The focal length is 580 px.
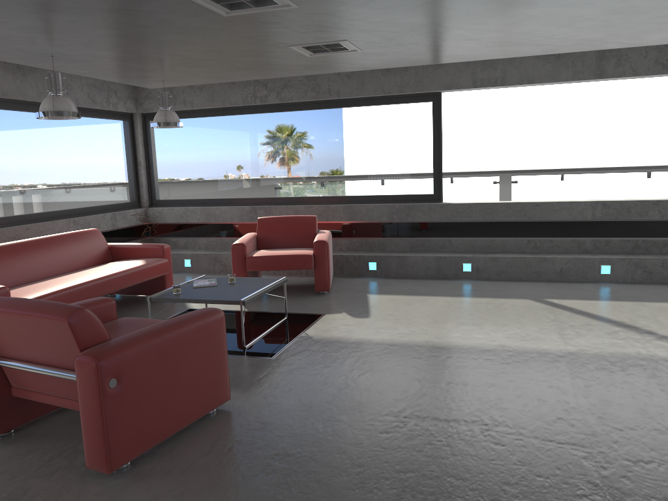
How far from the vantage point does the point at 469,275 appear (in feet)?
24.8

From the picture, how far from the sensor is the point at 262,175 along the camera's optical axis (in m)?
8.81

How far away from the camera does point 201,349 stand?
3.53m

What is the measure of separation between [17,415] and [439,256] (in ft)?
17.6

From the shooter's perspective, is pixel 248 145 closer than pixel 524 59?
No

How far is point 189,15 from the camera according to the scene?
4.12 metres

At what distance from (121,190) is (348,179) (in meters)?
3.53

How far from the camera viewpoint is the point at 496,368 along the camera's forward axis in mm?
4324

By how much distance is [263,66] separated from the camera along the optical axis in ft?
20.9

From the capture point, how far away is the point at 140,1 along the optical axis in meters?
3.72

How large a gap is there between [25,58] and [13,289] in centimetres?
217

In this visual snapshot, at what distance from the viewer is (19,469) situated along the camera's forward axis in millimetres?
3117

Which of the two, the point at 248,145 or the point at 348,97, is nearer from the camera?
the point at 348,97

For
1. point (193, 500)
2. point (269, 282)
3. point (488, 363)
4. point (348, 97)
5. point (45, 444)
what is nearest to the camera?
point (193, 500)

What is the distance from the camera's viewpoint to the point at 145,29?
4.47 metres

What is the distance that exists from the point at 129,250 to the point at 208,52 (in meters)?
2.82

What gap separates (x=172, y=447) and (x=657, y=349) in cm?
376

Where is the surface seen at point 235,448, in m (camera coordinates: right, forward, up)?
(-0.56, 3.26, -1.11)

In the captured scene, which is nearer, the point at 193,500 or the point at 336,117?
the point at 193,500

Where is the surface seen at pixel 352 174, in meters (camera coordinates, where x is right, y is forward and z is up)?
(0.27, 8.40, 1.10)

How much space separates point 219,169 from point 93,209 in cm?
193

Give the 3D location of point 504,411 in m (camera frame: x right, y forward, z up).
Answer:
(1.06, 3.59, -1.00)

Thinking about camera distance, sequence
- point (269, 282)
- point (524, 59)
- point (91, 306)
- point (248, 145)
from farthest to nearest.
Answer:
point (248, 145)
point (524, 59)
point (269, 282)
point (91, 306)
